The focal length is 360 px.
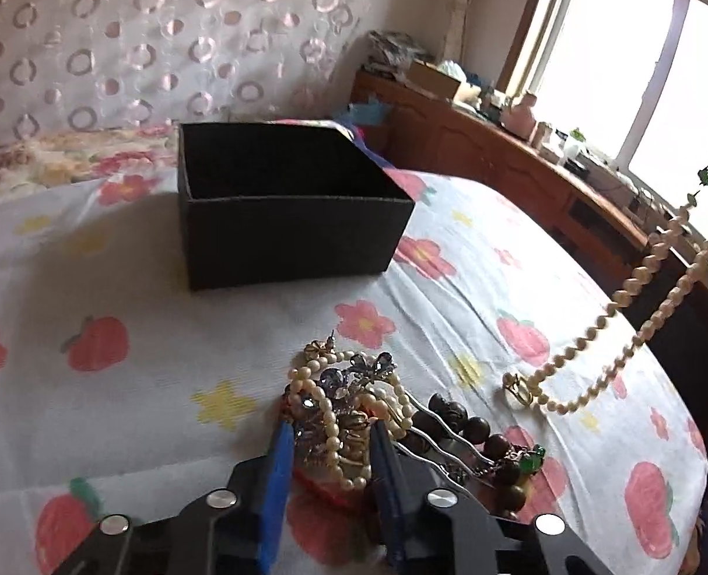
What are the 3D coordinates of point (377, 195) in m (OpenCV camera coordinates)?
(0.016, -0.062, 0.235)

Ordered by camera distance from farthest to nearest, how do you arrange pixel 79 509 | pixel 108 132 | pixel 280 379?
pixel 108 132
pixel 280 379
pixel 79 509

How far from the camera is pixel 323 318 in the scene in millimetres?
195

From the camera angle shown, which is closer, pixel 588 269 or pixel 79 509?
pixel 79 509

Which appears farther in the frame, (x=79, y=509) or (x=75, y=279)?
(x=75, y=279)

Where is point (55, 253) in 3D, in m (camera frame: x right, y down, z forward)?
(-0.193, -0.031, 0.174)

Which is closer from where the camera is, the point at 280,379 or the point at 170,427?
the point at 170,427

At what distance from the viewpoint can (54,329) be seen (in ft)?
0.446

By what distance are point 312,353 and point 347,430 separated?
0.158 feet

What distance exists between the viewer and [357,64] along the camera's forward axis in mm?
1965

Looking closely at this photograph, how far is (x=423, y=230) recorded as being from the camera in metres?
0.310

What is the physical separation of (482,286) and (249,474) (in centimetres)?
23.4

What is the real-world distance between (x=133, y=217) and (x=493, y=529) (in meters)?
0.267

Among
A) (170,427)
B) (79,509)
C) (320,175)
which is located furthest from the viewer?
(320,175)

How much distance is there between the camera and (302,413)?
135 millimetres

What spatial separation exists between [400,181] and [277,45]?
1.832 metres

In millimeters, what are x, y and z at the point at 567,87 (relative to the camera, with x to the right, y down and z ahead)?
(1166, -1144, 1485)

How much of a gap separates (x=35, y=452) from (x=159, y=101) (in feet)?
6.620

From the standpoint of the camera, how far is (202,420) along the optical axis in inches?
5.15

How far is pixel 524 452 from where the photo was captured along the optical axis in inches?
5.76

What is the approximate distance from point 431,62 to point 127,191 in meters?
2.175

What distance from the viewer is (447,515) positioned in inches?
2.50

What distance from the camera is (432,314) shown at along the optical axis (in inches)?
8.84
